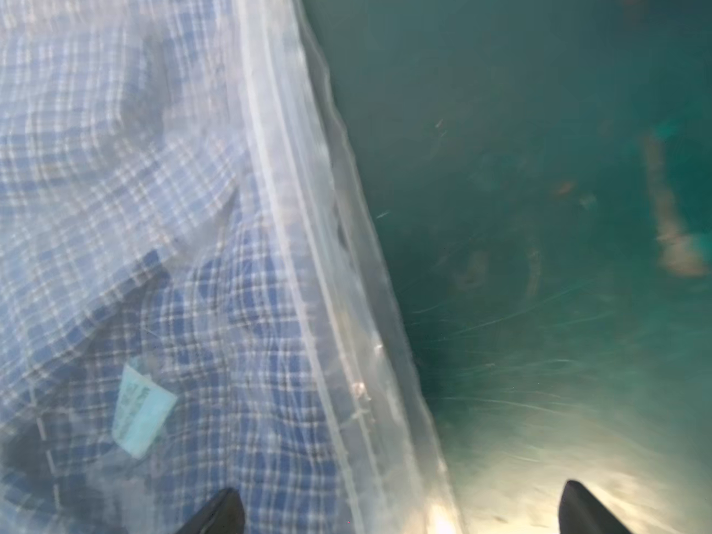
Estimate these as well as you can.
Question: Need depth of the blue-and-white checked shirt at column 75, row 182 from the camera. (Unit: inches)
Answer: The blue-and-white checked shirt at column 75, row 182 sits about 6.6 in away.

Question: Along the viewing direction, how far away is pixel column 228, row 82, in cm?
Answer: It's about 16.1 cm away.

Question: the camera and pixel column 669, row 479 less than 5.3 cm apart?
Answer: no

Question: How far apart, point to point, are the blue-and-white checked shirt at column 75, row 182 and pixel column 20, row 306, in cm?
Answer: Roughly 5.3 cm in a straight line.

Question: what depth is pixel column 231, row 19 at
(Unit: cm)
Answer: It's about 16.3 cm away.

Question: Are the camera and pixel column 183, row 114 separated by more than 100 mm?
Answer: yes

